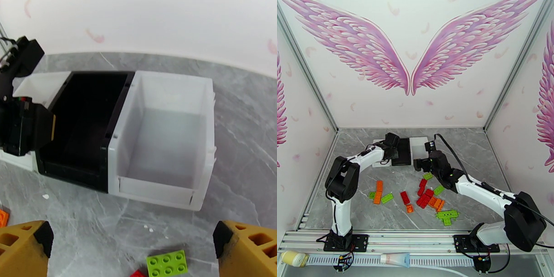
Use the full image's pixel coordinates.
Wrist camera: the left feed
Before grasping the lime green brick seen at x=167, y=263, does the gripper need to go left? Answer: no
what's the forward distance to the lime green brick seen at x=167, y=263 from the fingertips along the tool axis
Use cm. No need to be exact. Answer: 4
